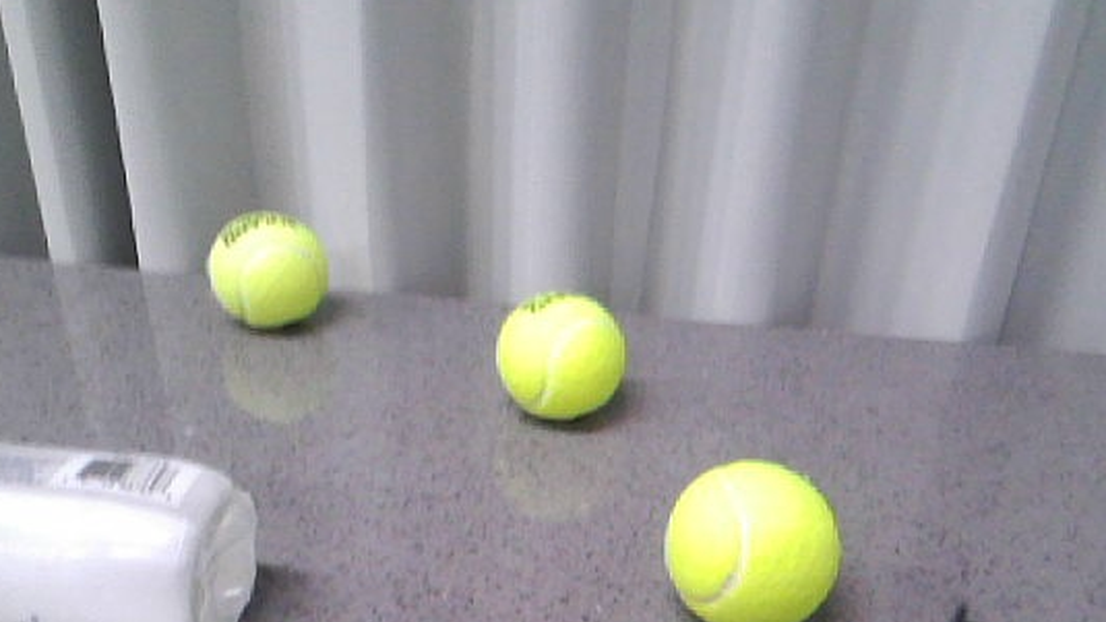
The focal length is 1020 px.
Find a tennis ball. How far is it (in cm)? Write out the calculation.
Pixel: (753, 548)
Edges: (666, 548), (840, 548)
Apparent size = 840 − 666 = 174 px
Real size ≈ 6.5 cm
Depth = focal length × real size ÷ apparent size = 1020 × 6.5 ÷ 174 = 38.1 cm
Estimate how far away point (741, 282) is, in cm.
67.0
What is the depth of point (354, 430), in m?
0.524
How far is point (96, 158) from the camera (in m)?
0.685
